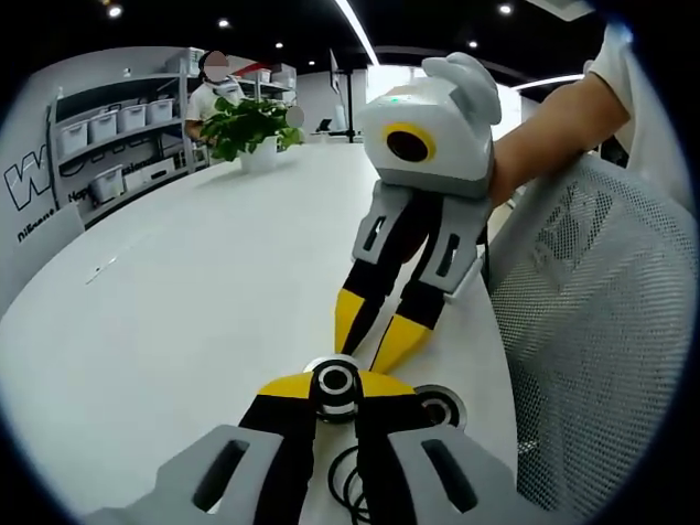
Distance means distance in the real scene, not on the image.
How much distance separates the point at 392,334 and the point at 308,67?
6034 millimetres

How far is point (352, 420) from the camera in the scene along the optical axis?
0.374 feet

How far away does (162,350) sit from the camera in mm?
145

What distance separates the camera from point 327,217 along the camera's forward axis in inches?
14.54

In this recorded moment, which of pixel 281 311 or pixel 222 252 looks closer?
pixel 281 311

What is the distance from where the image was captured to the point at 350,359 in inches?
5.35

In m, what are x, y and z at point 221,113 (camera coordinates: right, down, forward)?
(-0.441, -0.520, 0.593)

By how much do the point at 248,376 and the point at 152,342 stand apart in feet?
0.37

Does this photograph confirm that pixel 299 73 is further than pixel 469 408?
Yes

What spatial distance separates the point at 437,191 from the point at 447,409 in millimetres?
133

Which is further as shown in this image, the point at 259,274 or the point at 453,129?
the point at 259,274

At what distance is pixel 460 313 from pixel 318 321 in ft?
0.41

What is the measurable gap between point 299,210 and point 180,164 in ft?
8.66

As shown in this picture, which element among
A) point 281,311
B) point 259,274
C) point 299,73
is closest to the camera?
point 281,311

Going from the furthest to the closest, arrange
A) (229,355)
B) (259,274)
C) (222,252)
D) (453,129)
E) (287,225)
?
1. (287,225)
2. (222,252)
3. (259,274)
4. (229,355)
5. (453,129)

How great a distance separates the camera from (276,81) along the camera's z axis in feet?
9.93

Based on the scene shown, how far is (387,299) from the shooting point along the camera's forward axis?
207mm

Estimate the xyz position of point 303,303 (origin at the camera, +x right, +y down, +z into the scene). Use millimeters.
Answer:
(-41, 37, 204)

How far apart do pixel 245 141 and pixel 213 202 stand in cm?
31.2

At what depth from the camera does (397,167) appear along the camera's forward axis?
13.1 centimetres

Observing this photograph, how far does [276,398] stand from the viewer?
79 mm

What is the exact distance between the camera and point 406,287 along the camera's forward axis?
13.5 cm

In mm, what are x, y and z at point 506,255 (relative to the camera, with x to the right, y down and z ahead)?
(181, -9, 226)
